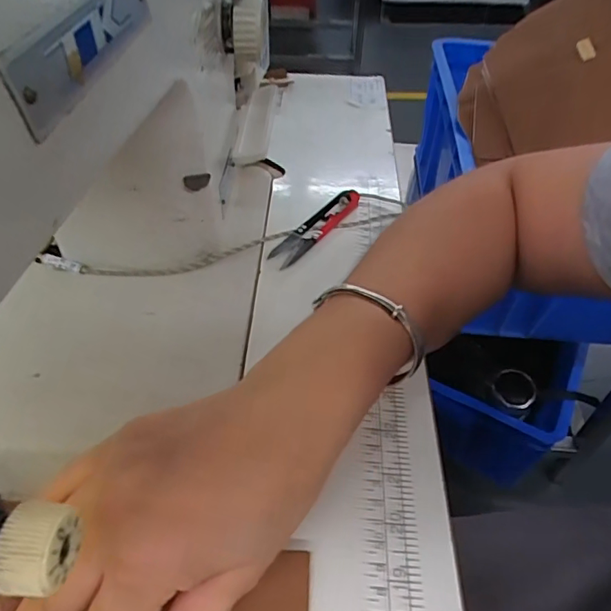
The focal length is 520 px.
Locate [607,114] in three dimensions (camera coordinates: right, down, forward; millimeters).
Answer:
(376, -239, 643)

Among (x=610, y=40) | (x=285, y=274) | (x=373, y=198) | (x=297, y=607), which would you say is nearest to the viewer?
(x=297, y=607)

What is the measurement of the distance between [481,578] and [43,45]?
42.7cm

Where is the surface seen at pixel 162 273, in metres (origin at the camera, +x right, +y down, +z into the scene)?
(-0.102, -0.023, 0.366)

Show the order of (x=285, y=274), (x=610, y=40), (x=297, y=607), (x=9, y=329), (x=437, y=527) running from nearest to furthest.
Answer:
(x=297, y=607) < (x=437, y=527) < (x=9, y=329) < (x=285, y=274) < (x=610, y=40)

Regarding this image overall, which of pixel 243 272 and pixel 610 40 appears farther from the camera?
pixel 610 40

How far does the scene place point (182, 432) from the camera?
0.202 m

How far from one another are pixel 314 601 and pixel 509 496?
35.28 inches

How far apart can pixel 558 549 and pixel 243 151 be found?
39.4cm

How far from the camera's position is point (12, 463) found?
0.866 ft

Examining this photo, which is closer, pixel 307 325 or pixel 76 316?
pixel 307 325

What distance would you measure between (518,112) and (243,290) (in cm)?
42.0

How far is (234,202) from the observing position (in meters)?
0.417

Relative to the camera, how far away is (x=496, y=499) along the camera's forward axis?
0.999m

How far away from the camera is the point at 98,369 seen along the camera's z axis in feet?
1.002

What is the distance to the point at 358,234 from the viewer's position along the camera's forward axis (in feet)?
1.325

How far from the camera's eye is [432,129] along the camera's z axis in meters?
0.859

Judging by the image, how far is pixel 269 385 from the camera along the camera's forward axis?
0.217 m

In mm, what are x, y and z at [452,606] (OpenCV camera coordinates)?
(64, 132, 226)

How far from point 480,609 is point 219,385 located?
0.251 m

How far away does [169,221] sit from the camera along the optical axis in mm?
338

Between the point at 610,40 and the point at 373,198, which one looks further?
the point at 610,40

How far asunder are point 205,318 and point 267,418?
14.7 cm
